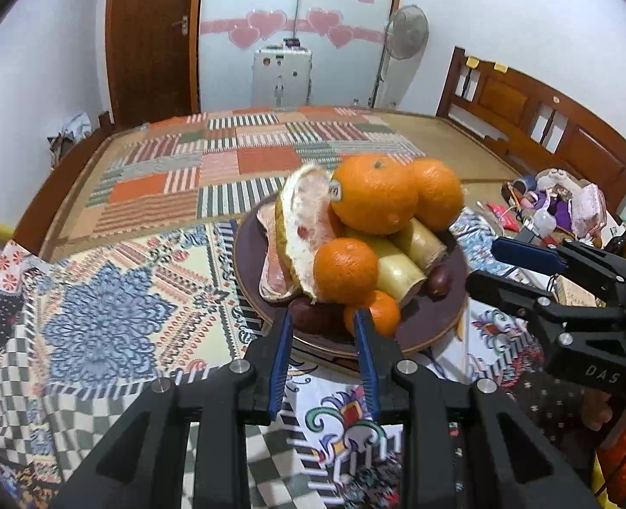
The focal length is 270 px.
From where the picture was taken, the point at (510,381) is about 0.148 metres away.
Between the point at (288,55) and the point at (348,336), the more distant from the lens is the point at (288,55).
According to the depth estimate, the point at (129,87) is 1.655 metres from the camera.
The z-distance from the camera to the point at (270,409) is 0.068 metres.
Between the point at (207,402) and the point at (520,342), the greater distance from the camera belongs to the point at (520,342).
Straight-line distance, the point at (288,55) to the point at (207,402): 1.732 metres.
